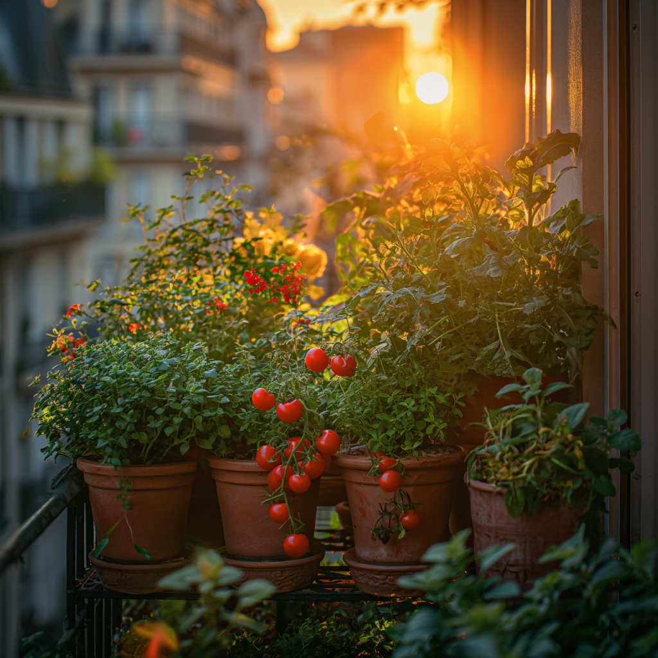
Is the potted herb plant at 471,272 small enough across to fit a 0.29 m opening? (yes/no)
no

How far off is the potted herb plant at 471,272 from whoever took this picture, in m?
1.25

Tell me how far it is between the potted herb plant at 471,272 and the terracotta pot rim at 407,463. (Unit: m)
0.27

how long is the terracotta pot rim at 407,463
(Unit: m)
0.17

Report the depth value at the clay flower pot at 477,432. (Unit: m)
1.29

